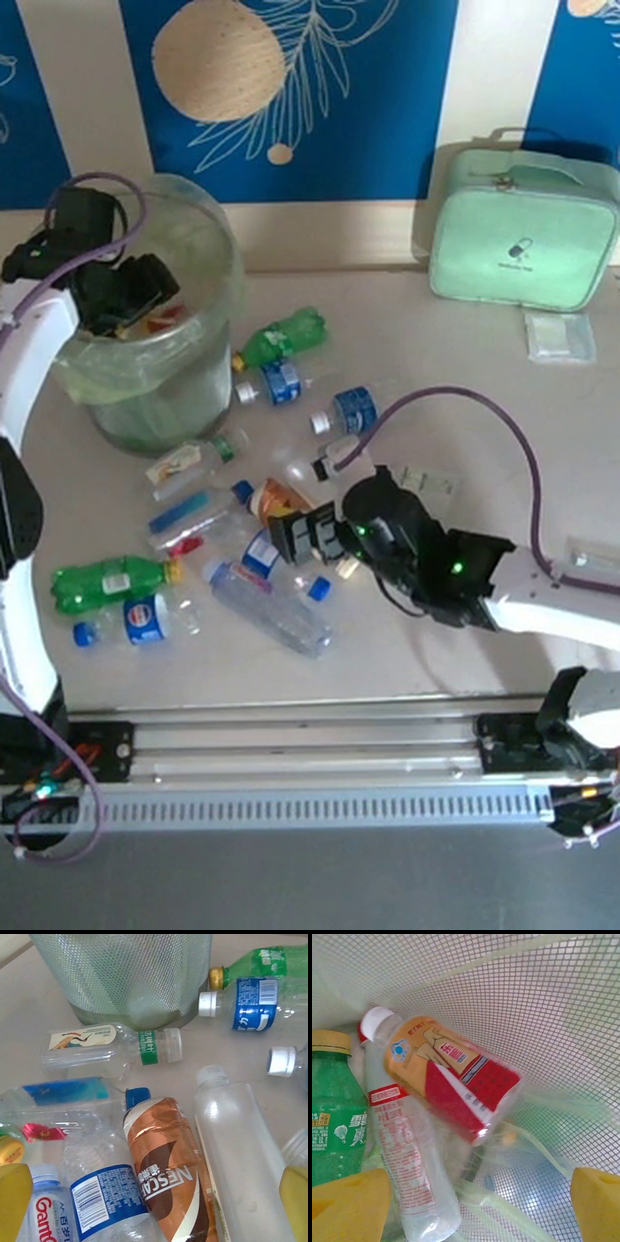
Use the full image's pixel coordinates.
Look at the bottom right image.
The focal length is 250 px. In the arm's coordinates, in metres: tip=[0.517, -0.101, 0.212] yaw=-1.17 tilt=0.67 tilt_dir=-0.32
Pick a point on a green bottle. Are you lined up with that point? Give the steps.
Green bottle: at (322, 1121)
Going straight down, the gripper lands at: (406, 1136)
Error right in the picture ≈ -0.062 m
Error up in the picture ≈ 0.016 m
Picture right, in the arm's axes = (cos(yaw), sin(yaw)) = (cos(-1.17), sin(-1.17)) = (0.390, -0.921)
Picture up, in the arm's axes = (-sin(yaw), cos(yaw)) = (0.921, 0.390)
Move = error right × picture right + error up × picture up = -0.062 × (0.390, -0.921) + 0.016 × (0.921, 0.390) = (-0.009, 0.063) m
New position = tip + move = (0.517, -0.101) + (-0.009, 0.063) = (0.508, -0.038) m
Distance to move = √((-0.009)² + 0.063²) = 0.064 m
Lined up (within 0.02 m)? 0.064 ≥ 0.02, so no
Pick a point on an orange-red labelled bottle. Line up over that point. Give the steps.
Orange-red labelled bottle: at (450, 1078)
Going straight down, the gripper lands at: (406, 1136)
Error right in the picture ≈ 0.014 m
Error up in the picture ≈ 0.044 m
Picture right, in the arm's axes = (cos(yaw), sin(yaw)) = (cos(-1.17), sin(-1.17)) = (0.390, -0.921)
Picture up, in the arm's axes = (-sin(yaw), cos(yaw)) = (0.921, 0.390)
Move = error right × picture right + error up × picture up = 0.014 × (0.390, -0.921) + 0.044 × (0.921, 0.390) = (0.046, 0.004) m
New position = tip + move = (0.517, -0.101) + (0.046, 0.004) = (0.563, -0.097) m
Distance to move = √(0.046² + 0.004²) = 0.046 m
Lined up before moving (within 0.02 m)? 0.046 ≥ 0.02, so no
